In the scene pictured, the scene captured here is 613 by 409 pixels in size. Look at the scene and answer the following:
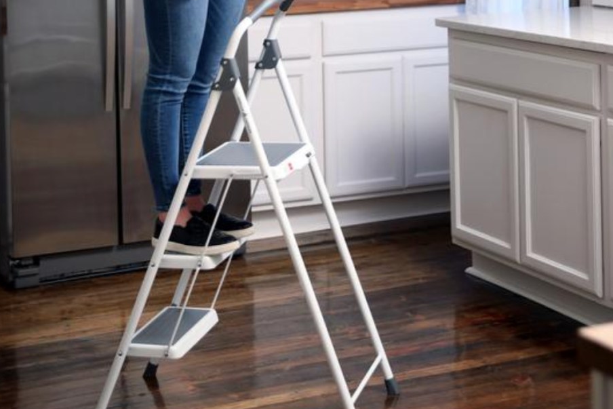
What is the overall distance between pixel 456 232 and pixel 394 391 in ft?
5.23

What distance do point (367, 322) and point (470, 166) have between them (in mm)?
1563

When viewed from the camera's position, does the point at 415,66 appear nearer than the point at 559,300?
No

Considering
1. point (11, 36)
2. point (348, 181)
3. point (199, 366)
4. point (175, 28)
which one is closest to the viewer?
point (175, 28)

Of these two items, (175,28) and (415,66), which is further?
(415,66)

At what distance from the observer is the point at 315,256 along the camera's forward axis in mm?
6453

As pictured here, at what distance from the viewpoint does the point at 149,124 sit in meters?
4.00

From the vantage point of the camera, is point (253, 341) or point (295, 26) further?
point (295, 26)

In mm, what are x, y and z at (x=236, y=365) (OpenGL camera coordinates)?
(-184, -422, -4787)

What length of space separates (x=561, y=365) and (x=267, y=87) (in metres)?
2.19

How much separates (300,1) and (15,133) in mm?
1353

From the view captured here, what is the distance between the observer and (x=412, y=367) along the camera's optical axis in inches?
186

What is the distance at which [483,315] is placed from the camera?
535 centimetres

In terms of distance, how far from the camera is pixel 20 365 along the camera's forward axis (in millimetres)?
4842

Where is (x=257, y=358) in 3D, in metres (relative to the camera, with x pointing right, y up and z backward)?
(-0.13, -0.41, -4.86)

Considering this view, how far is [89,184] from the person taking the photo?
6019mm

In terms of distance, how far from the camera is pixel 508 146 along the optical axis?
213 inches

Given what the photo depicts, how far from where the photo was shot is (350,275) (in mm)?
4204

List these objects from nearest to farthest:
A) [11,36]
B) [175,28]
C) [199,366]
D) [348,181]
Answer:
[175,28] < [199,366] < [11,36] < [348,181]

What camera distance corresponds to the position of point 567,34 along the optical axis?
5.01 m

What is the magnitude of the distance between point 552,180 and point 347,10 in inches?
69.1

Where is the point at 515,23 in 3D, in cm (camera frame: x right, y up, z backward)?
(62, 54, -544)

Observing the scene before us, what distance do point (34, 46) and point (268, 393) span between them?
177 cm
